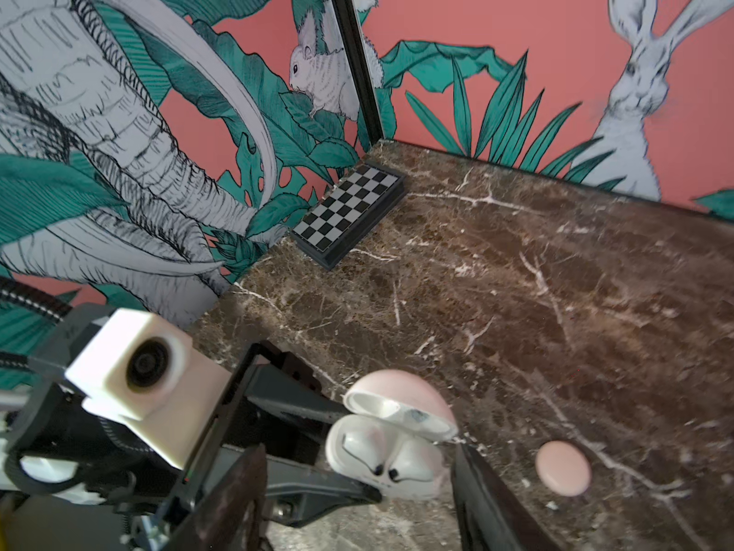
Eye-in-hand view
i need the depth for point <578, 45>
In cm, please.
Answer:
Approx. 47.5 centimetres
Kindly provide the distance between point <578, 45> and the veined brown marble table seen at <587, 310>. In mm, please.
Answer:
Approx. 363 millimetres
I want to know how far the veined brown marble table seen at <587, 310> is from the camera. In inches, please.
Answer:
Approx. 17.4 inches
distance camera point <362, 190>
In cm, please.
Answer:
Approx. 67.4 centimetres
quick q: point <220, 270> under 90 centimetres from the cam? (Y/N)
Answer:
Y
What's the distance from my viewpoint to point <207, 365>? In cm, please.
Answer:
Approx. 17.0 centimetres
